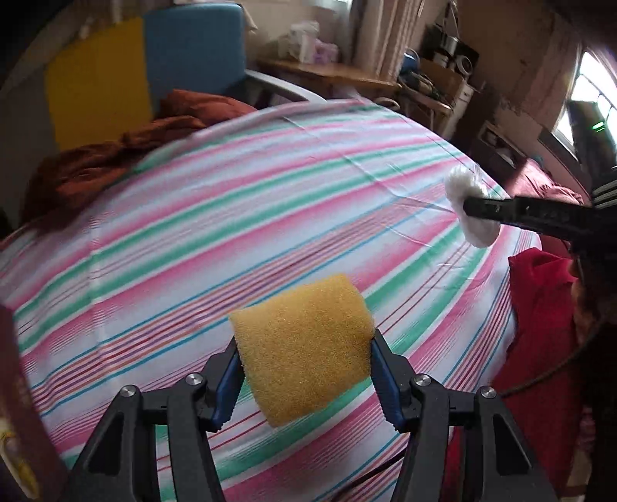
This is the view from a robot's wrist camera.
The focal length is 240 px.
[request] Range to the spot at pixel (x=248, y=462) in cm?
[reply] Roughly 11.7 cm.
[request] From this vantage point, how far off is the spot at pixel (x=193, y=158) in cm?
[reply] Roughly 28.5 cm.
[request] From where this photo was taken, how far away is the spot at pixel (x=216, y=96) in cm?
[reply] Roughly 45.6 cm.
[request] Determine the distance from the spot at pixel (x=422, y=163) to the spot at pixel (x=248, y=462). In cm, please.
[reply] Roughly 49.2 cm.
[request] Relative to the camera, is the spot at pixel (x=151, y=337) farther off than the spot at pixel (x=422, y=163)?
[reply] Nope.
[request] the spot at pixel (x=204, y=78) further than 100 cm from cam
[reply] Nope.
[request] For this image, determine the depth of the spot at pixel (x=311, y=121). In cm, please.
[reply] Roughly 39.4 cm.
